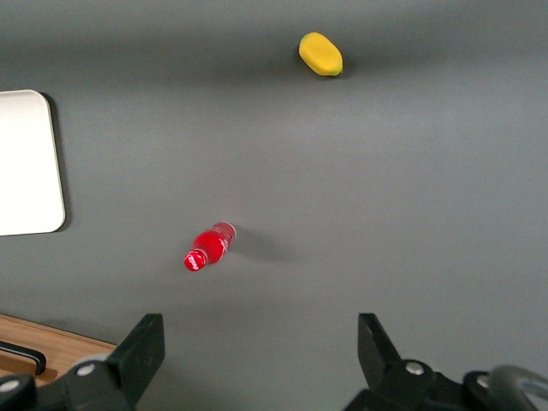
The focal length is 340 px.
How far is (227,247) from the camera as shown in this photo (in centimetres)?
57.6

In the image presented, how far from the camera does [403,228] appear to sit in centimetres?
61.5

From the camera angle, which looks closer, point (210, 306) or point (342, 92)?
point (342, 92)

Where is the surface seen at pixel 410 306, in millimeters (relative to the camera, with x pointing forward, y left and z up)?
(640, -246, -195)

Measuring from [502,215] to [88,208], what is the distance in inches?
29.50

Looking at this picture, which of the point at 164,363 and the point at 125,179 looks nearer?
the point at 125,179

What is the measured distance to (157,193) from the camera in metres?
0.62

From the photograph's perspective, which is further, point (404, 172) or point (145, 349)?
point (404, 172)

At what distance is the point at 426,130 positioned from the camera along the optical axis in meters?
0.59

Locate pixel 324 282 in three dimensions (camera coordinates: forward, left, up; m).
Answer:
(0.633, -0.084, -0.149)

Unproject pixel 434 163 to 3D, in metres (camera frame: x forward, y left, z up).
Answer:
(0.596, -0.271, 0.068)

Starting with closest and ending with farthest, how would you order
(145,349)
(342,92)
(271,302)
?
(145,349) < (342,92) < (271,302)

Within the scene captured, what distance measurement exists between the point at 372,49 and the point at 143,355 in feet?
1.92

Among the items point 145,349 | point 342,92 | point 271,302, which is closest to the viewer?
point 145,349

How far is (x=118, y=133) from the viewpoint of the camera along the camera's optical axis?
1.997ft

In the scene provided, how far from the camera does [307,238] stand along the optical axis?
621mm

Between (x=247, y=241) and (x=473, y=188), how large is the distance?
412mm

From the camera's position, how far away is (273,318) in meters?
0.64

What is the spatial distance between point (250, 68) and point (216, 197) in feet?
0.76

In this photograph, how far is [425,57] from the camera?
57.2cm

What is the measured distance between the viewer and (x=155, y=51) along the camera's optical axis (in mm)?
586

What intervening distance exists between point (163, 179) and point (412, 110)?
454 mm

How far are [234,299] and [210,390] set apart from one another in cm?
20.0
